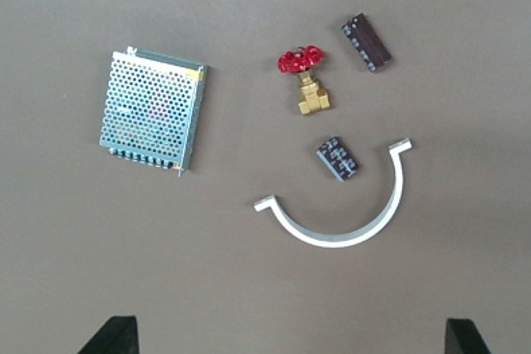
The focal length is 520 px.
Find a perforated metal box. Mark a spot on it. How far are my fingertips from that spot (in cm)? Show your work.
Where the fingertips would meet: at (291, 346), depth ≈ 16.4 cm
Perforated metal box: at (153, 97), depth ≈ 59.4 cm
Forward = object depth − fingertip depth = 59.4 − 16.4 = 43.0 cm
Right of the fingertips ≈ -18.4 cm
Down from the fingertips ≈ -12.2 cm
Straight-line distance = √(forward² + right² + down²) = √(43.0² + (-18.4)² + (-12.2)²) = 48.3 cm
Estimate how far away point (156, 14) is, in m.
0.60
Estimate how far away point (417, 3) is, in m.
0.59
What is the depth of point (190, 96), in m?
0.59
